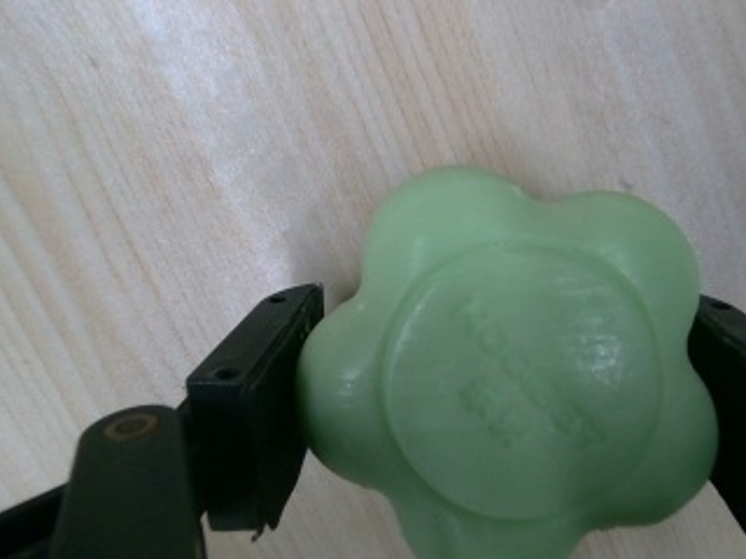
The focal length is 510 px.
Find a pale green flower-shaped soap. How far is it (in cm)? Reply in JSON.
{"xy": [504, 397], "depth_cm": 6.4}
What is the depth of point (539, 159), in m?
0.101
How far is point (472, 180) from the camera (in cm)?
7.0
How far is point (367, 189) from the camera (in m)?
0.103
